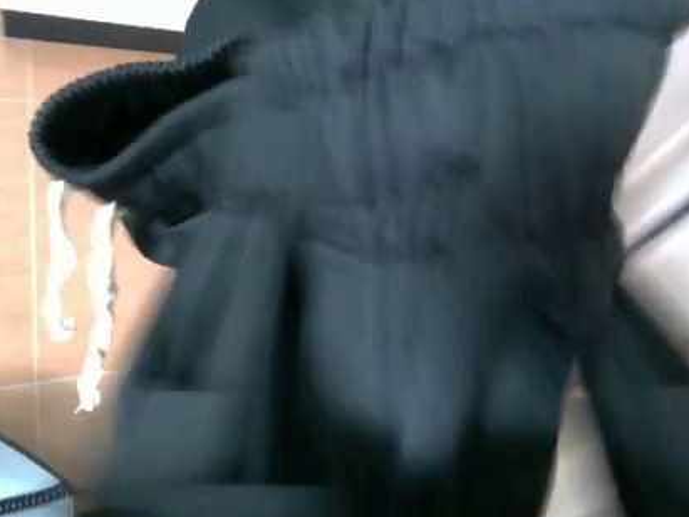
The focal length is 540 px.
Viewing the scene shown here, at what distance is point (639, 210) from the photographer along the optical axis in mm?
720

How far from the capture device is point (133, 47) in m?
1.71

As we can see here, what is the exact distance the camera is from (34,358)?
3.607ft

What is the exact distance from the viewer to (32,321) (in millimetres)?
1134

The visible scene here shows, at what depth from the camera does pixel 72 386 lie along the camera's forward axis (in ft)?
3.58

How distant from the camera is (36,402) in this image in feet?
3.47

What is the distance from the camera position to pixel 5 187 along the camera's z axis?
1.27 meters

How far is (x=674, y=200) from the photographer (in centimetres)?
67.8
